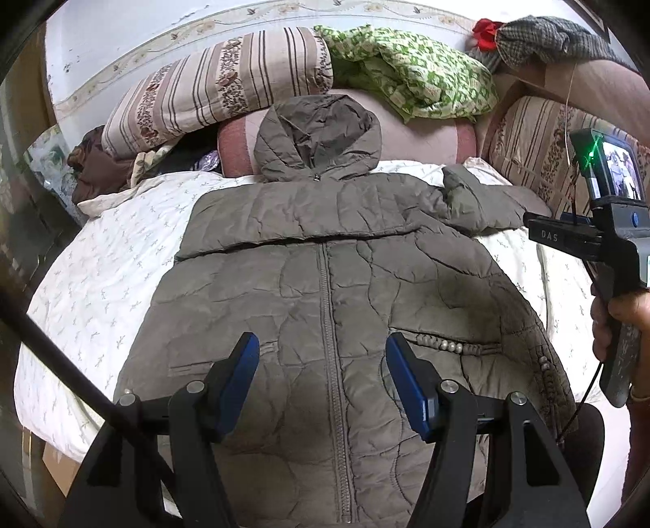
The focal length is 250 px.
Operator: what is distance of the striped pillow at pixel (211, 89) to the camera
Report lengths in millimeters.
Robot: 483
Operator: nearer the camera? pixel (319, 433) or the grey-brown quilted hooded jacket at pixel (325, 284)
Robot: pixel (319, 433)
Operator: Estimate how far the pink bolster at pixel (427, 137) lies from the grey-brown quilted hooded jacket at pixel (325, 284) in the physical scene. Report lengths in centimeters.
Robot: 57.8
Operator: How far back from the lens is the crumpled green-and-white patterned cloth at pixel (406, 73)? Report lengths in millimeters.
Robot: 447
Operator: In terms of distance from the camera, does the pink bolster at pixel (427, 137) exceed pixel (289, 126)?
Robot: Yes
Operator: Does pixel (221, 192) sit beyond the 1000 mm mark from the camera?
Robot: No
